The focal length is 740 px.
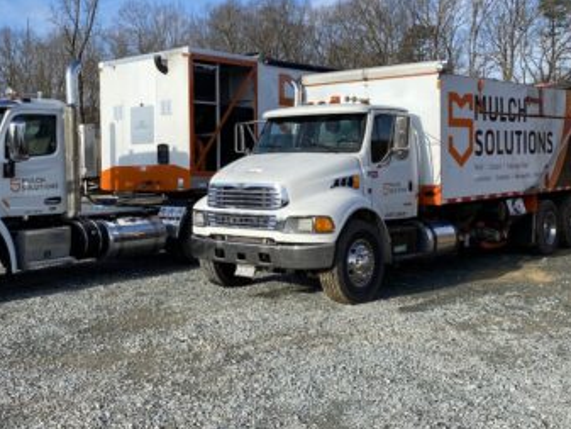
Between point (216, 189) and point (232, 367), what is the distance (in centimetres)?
351

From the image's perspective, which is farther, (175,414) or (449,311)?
(449,311)

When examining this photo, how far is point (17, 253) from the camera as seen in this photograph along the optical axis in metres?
9.80

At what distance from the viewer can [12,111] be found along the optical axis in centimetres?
988

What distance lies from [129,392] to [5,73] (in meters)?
51.7

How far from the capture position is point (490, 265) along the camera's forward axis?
1282 cm

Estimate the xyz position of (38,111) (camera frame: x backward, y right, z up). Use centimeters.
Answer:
(-1013, -347, 145)

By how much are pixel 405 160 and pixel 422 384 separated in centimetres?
501

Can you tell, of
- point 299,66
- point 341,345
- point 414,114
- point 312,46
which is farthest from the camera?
point 312,46

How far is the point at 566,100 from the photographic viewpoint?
47.9ft

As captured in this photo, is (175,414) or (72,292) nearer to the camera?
(175,414)

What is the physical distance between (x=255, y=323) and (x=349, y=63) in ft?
158

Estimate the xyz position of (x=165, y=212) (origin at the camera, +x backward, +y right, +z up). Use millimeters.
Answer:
(-12213, -1997, 27)

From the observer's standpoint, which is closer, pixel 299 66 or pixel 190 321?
pixel 190 321

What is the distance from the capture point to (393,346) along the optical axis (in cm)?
725

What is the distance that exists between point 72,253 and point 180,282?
1635 millimetres

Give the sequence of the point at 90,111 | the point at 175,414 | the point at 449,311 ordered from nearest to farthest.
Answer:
the point at 175,414 → the point at 449,311 → the point at 90,111

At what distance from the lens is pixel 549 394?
5891 millimetres

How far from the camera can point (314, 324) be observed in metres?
8.16

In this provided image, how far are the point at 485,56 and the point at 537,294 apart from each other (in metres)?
52.9

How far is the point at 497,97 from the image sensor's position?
12363 millimetres

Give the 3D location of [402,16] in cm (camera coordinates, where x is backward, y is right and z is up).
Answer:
(-5725, 887, 1514)

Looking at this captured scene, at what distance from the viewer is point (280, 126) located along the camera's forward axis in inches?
411
